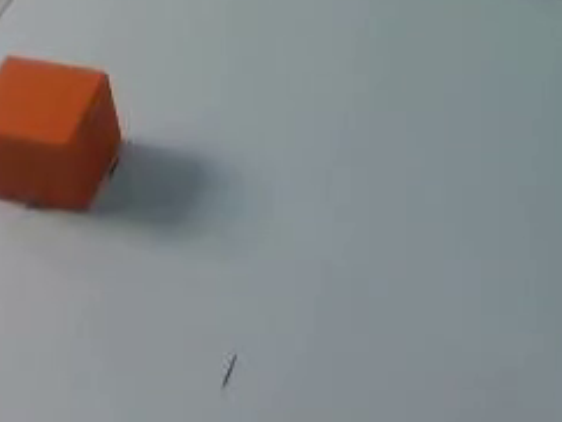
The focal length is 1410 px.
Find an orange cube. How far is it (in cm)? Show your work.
Pixel: (42, 135)
Edge pixels: (31, 205), (54, 63)
Apparent size = √((54 - 31)² + (205 - 63)²) = 144 px
Physical size ≈ 6.9 cm
Distance = focal length · physical size / apparent size = 1410 · 6.9 / 144 = 67.6 cm
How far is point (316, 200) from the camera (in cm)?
68.8
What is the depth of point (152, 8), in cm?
77.8
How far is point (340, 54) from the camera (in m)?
0.759
